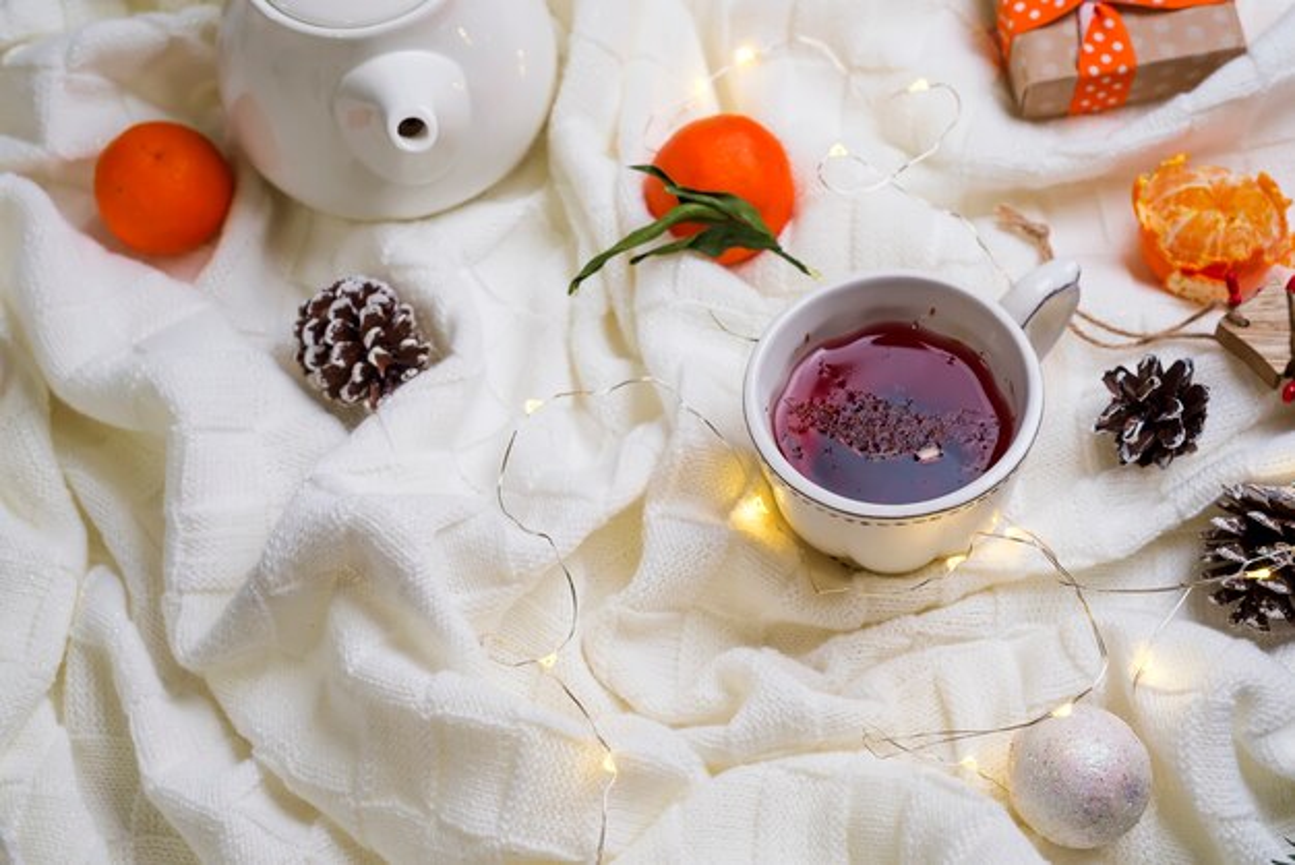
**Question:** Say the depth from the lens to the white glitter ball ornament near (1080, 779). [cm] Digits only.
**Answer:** 72.5

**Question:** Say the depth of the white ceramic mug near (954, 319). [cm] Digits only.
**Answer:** 76.6

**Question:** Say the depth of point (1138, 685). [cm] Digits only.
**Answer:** 75.9

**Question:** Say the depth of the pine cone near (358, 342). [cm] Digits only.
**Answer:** 81.8

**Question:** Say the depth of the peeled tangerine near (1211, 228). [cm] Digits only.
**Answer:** 81.5

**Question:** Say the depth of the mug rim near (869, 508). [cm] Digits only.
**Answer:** 73.0

